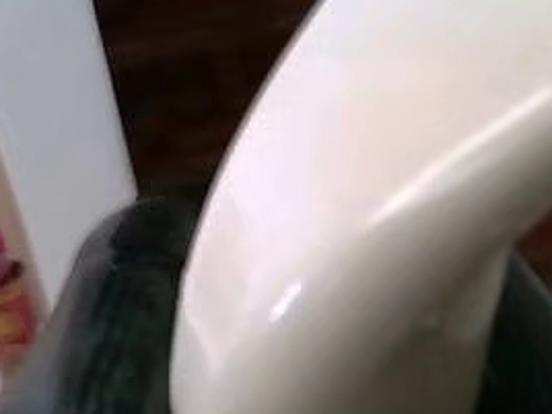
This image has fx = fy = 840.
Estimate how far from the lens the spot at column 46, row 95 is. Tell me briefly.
Its depth is about 87.9 centimetres.

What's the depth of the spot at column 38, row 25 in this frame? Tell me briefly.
85.6 centimetres, roughly.

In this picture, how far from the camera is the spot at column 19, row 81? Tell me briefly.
86.7 centimetres.

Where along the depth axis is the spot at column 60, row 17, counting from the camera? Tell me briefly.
About 85.9 centimetres from the camera.

